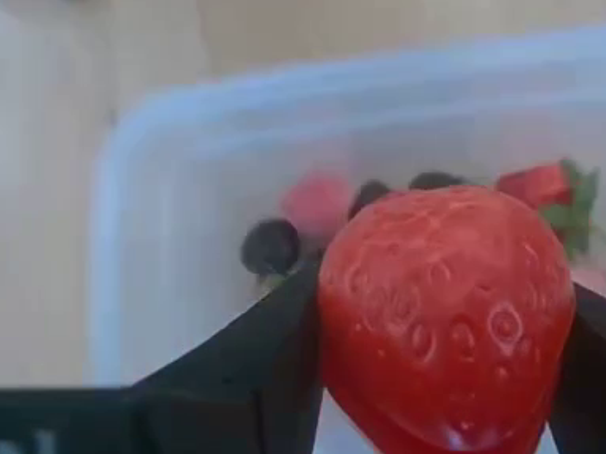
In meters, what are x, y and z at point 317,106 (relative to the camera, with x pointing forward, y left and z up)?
(0.164, -0.005, 0.038)

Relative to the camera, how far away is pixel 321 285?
0.09m

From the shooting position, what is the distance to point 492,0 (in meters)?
0.22

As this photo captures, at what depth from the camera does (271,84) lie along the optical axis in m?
0.16

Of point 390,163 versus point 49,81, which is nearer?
point 390,163

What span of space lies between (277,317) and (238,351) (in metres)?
0.01

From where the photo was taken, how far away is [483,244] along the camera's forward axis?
0.256ft

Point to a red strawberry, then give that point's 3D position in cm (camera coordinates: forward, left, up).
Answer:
(443, 334), at (7.4, -2.1, -1.6)

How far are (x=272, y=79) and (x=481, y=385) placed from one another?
0.385 ft

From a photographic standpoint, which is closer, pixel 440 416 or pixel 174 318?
pixel 440 416

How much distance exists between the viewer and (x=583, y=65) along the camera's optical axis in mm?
141

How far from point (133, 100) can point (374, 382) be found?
0.23 meters

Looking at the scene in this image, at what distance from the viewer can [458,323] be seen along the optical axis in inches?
2.91

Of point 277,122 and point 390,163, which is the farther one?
point 390,163

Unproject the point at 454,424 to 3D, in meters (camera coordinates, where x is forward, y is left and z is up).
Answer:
(0.075, -0.023, -0.030)

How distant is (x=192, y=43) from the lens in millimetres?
267

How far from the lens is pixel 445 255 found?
7.9 centimetres

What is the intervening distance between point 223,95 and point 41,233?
15.5cm
